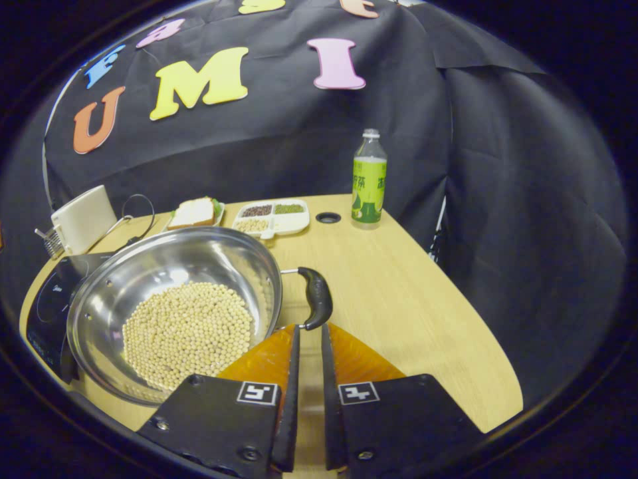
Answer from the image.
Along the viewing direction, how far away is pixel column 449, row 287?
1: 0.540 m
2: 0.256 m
2

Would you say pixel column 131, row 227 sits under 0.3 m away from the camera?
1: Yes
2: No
2

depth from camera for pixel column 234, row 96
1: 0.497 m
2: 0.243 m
1

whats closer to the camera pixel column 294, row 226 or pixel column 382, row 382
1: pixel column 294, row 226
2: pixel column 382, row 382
2

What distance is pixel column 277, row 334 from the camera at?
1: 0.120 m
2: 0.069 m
1

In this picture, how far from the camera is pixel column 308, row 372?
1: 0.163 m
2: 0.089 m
1

